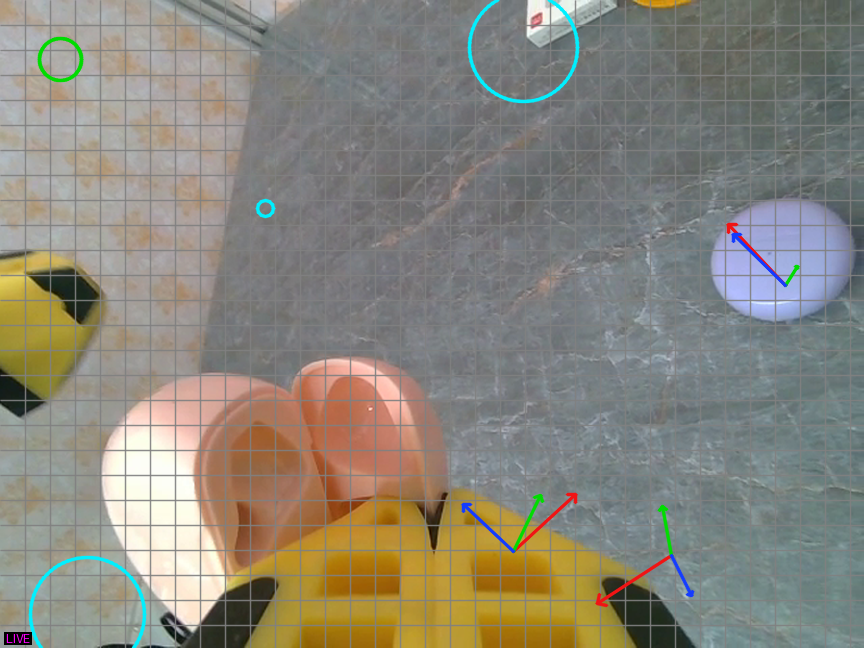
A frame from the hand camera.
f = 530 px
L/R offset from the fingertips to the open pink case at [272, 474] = 26 mm to the left
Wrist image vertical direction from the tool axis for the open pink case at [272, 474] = up
